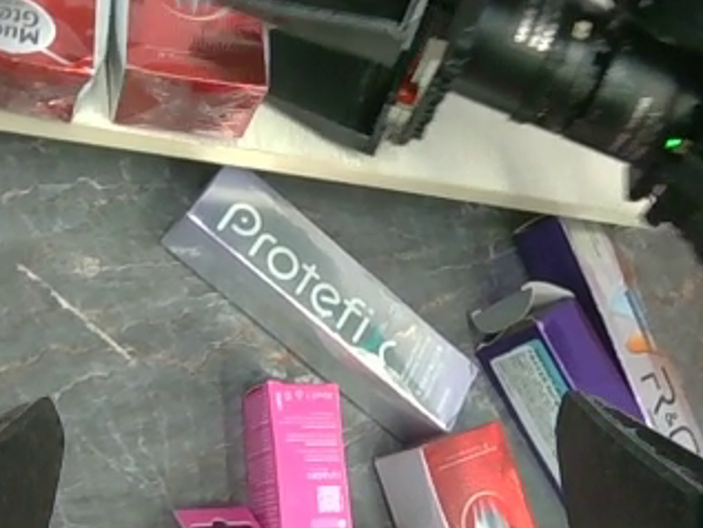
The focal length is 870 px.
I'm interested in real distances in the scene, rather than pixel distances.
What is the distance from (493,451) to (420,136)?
6.54 inches

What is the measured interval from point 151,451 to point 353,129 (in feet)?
0.560

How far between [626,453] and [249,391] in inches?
12.03

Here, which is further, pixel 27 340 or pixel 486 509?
pixel 486 509

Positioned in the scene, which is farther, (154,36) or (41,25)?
(154,36)

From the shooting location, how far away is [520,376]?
496 millimetres

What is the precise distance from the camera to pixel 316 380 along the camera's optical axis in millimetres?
444

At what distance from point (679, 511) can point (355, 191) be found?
415 mm

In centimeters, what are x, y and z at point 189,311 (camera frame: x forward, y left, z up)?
(41.8, 7.9, -2.3)

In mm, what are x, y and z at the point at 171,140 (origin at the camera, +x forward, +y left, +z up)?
(373, 77, 52)

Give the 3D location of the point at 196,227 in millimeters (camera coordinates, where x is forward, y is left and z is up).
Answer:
(398, 72, 16)

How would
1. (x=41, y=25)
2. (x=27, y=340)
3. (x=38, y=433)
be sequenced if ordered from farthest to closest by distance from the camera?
(x=27, y=340)
(x=41, y=25)
(x=38, y=433)

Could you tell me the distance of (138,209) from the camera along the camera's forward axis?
1.384ft

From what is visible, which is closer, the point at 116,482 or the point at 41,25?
the point at 41,25

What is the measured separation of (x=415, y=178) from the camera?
44.5 centimetres

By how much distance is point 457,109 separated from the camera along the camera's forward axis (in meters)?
0.479

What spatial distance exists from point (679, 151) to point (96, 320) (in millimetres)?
258

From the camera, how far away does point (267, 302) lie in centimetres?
41.6

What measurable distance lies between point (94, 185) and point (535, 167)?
0.797ft

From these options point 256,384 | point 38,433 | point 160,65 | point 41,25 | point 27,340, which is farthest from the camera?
point 256,384

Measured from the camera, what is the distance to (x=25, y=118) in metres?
0.338

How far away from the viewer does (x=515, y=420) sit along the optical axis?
51.1 cm

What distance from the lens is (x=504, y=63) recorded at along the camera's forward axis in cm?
35.3
